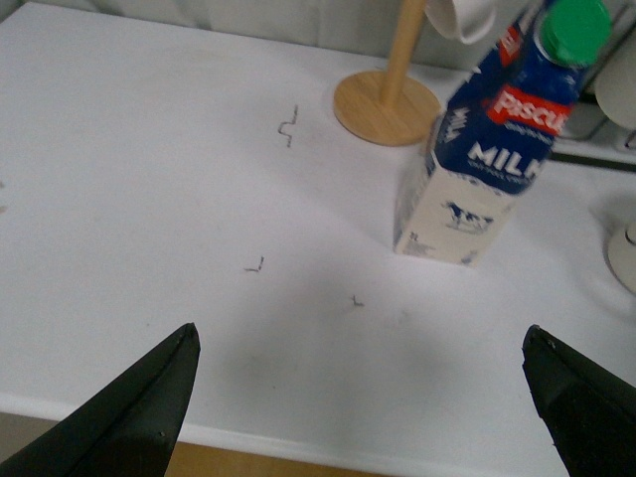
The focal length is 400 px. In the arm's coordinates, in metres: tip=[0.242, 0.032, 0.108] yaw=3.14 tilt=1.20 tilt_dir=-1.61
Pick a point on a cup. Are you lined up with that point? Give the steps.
Cup: pixel (464, 20)
Spot straight below the gripper: (297, 464)
Gap right in the picture ≈ 0.128 m
Gap up in the picture ≈ 0.339 m
Picture right, in the arm's axes = (cos(yaw), sin(yaw)) = (cos(3.14), sin(3.14)) = (-1.000, 0.002)
Picture up, in the arm's axes = (-sin(yaw), cos(yaw)) = (-0.002, -1.000)
Move = gap right · picture right + gap up · picture up = 0.128 · (-1.000, 0.002) + 0.339 · (-0.002, -1.000) = (-0.129, -0.339) m
New position = tip + move = (0.242, 0.032) + (-0.129, -0.339) = (0.113, -0.307) m
Length of the move = √((-0.129)² + (-0.339)²) = 0.363 m
Lined up (within 0.02 m)? 0.363 ≥ 0.02, so no
